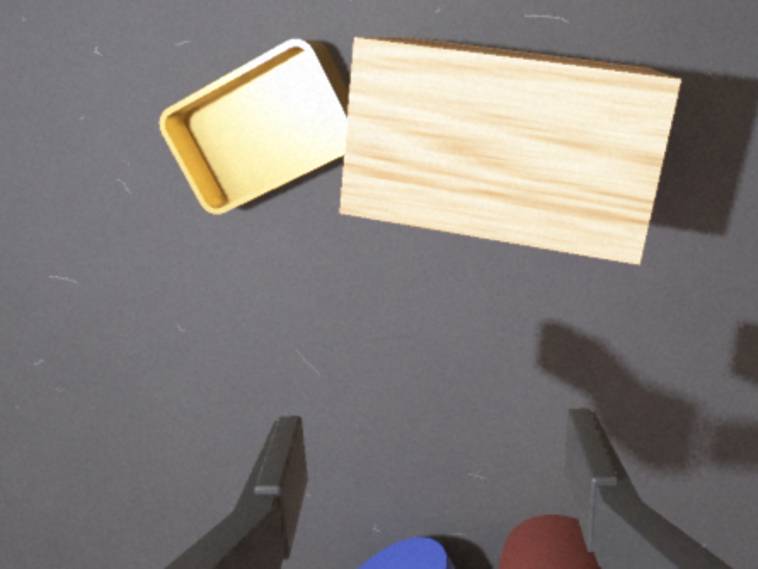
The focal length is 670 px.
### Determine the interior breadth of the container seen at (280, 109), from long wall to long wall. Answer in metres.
0.043

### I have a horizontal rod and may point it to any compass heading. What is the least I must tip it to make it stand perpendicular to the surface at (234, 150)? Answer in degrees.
90

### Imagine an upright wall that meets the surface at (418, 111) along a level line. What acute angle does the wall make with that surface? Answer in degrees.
90

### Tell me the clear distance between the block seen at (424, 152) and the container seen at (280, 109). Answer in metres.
0.014

